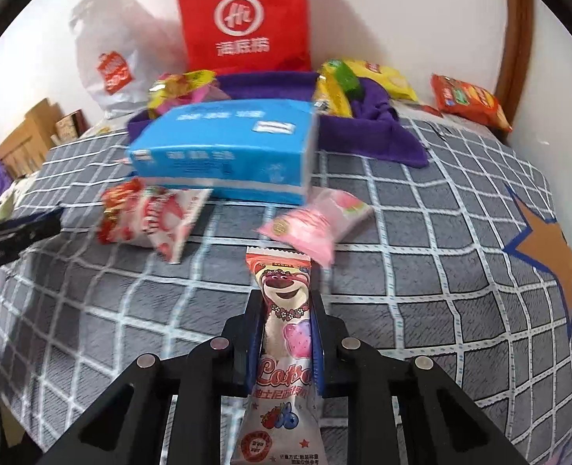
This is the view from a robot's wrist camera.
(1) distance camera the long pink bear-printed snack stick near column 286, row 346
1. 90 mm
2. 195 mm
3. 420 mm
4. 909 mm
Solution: 1.
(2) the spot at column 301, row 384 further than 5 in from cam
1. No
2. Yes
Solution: 1.
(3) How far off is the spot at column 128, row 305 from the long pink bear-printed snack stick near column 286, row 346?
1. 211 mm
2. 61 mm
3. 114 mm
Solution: 3.
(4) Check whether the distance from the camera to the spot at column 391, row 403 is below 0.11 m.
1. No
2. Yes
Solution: 2.
